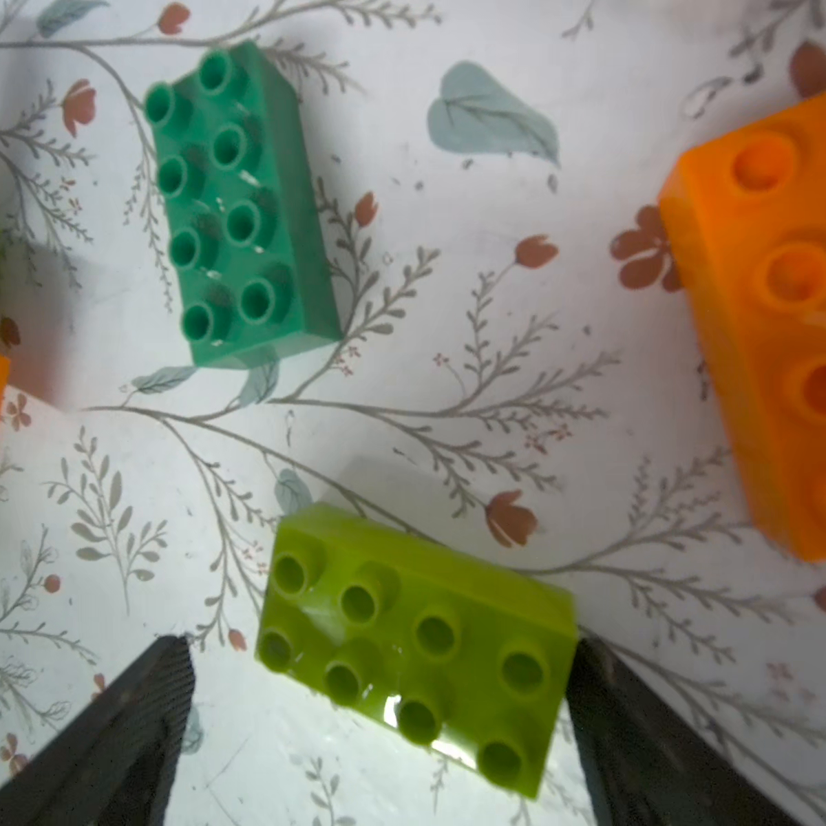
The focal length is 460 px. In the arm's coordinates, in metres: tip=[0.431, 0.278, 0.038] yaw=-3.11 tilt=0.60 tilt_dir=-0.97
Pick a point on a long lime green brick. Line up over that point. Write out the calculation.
Long lime green brick: at (433, 641)
Where the gripper would land: (383, 668)
Offset right in the image ≈ 0.011 m
Offset up in the image ≈ 0.008 m
Image right, in the arm's axes = (cos(yaw), sin(yaw)) = (cos(-3.11), sin(-3.11)) = (-1.000, -0.032)
Image up, in the arm's axes = (-sin(yaw), cos(yaw)) = (0.032, -1.000)
Move = offset right × image right + offset up × image up = 0.011 × (-1.000, -0.032) + 0.008 × (0.032, -1.000) = (-0.011, -0.008) m
New position = tip + move = (0.431, 0.278) + (-0.011, -0.008) = (0.420, 0.270) m
Distance to move = √((-0.011)² + (-0.008)²) = 0.014 m
Lined up before moving (within 0.02 m)? 0.014 < 0.02, so yes
